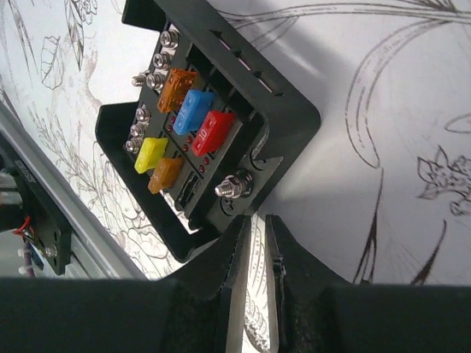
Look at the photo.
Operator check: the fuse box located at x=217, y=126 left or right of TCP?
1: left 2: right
1
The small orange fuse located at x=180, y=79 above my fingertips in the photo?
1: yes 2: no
1
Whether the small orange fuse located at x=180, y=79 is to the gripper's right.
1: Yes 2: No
2
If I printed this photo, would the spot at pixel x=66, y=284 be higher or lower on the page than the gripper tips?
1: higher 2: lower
2
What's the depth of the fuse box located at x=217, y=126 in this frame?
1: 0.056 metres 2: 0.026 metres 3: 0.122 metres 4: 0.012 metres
3
